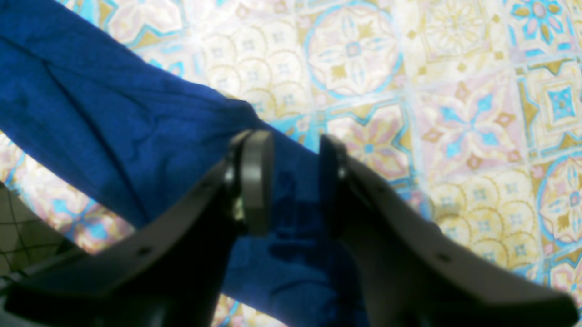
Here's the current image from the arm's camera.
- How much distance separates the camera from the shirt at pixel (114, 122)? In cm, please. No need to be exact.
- About 22 cm from the camera.
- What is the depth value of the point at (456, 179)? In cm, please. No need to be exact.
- Its depth is about 22 cm.
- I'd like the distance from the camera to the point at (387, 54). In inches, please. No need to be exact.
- I'd estimate 9 in.
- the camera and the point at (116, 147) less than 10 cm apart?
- No.
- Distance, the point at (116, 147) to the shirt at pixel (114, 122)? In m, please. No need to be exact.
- Straight line: 0.02 m.
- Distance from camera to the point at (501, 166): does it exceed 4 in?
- Yes.
